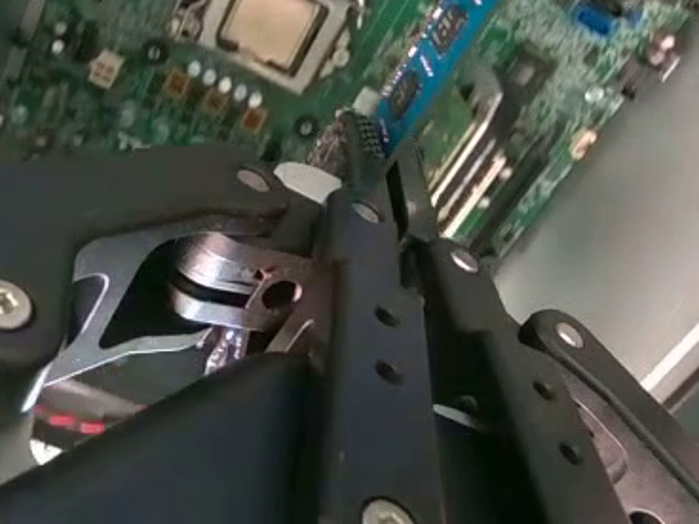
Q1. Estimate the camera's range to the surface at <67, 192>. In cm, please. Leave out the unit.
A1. 9.0

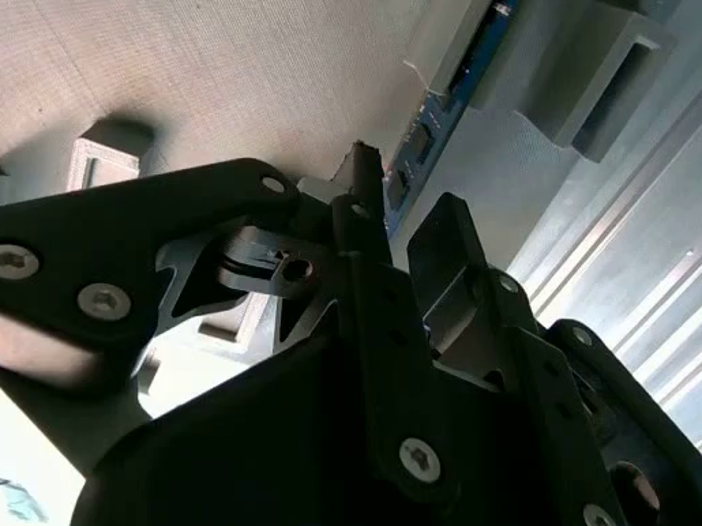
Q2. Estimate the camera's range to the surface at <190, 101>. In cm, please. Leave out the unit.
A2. 15.1

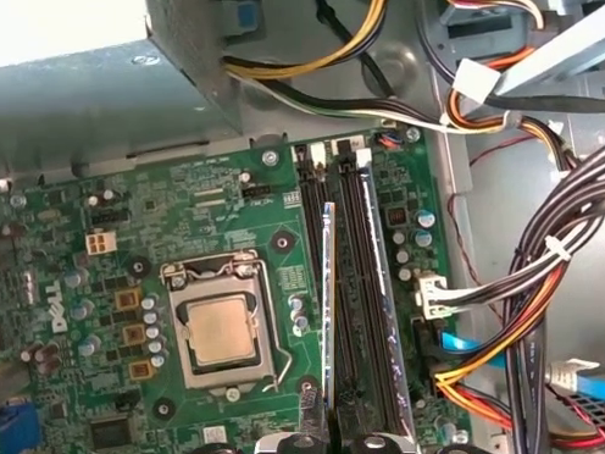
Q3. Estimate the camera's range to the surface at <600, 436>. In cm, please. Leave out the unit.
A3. 19.3

